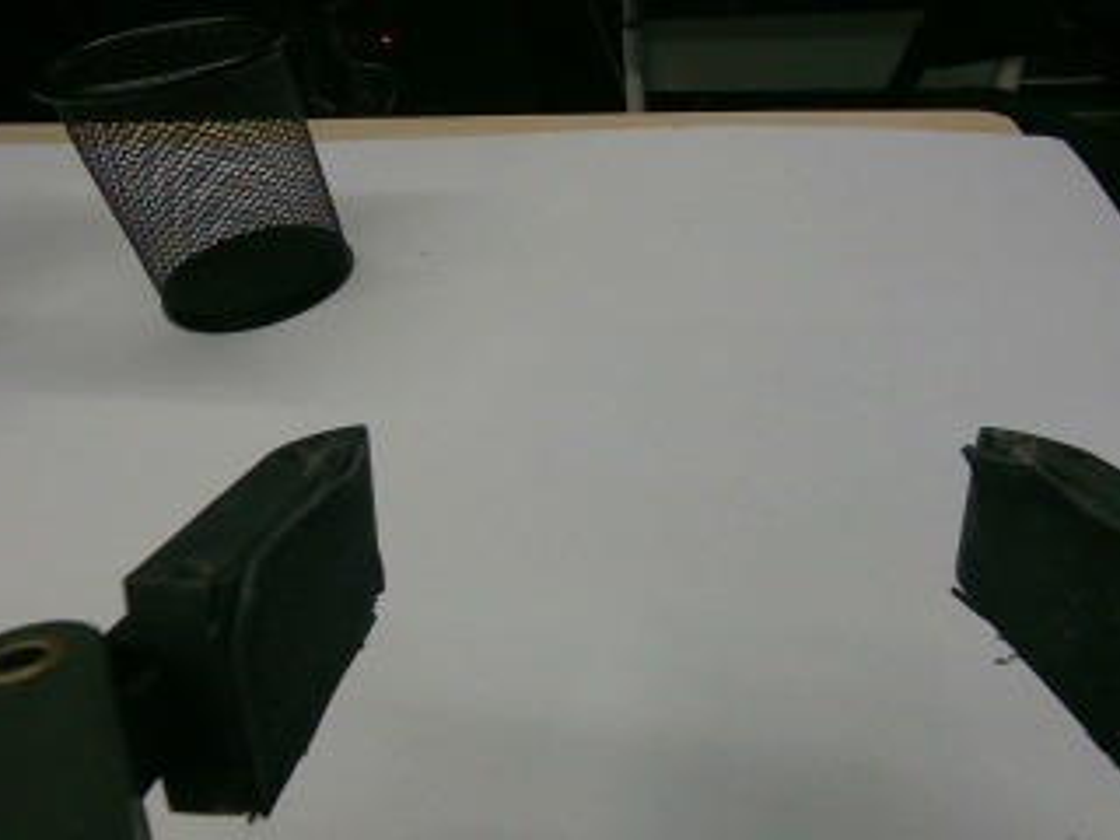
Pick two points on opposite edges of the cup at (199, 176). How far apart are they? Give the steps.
True span ≈ 7.6 cm
Edges: (111, 203), (312, 142)
Span in the image = √((312 − 111)² + (203 − 142)²) = 210 px
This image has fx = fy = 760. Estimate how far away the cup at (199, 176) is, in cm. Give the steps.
Distance from the camera = focal length × true span / span in the image = 760 × 7.6 / 210 = 27.5 cm
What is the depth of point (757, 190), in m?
0.36
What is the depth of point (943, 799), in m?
0.15
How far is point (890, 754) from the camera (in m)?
0.16
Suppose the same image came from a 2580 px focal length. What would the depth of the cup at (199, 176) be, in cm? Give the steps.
Distance from the camera = focal length × true span / span in the image = 2580 × 7.6 / 210 = 93.4 cm
